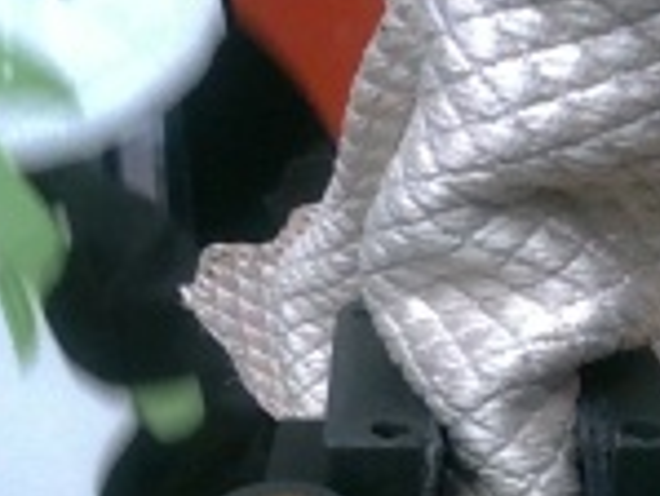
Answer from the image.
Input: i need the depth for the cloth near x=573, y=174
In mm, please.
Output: 77 mm
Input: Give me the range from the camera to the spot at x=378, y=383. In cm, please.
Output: 8.5 cm
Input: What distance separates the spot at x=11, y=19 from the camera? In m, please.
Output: 0.149 m
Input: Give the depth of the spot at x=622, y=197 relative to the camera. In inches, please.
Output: 3.1 in
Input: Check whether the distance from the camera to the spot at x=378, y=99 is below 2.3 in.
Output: no
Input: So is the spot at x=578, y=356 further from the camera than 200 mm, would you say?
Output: no
